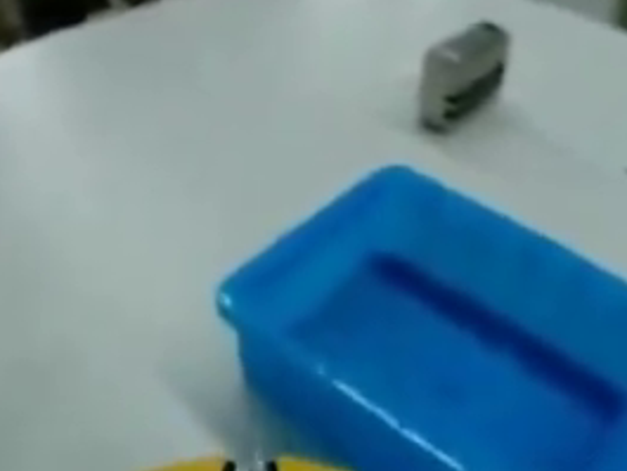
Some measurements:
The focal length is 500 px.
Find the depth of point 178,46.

Around 52.7 cm.

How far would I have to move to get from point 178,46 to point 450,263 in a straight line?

~42.6 cm

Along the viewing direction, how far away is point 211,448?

Roughly 18.7 cm.

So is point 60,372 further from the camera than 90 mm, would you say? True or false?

True.

